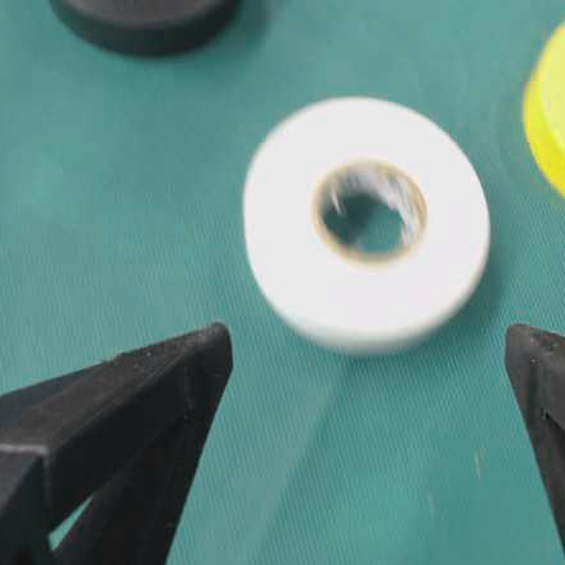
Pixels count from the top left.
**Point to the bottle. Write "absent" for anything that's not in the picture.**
absent

